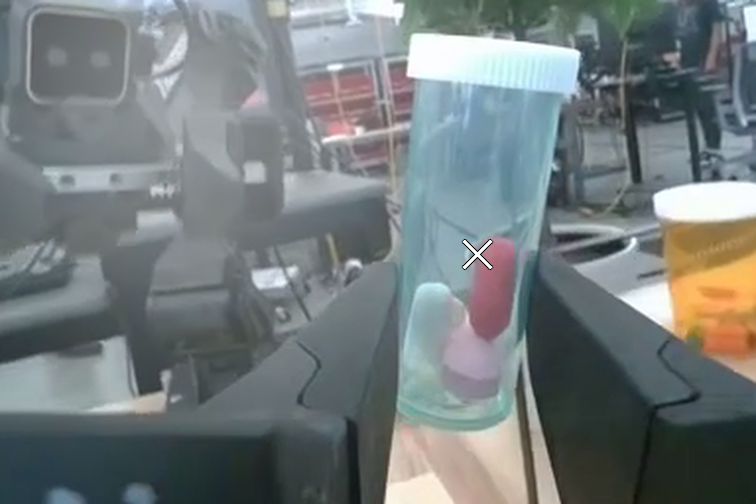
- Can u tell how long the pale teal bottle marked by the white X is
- 6.2 cm
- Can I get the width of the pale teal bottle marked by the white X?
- 2.1 cm
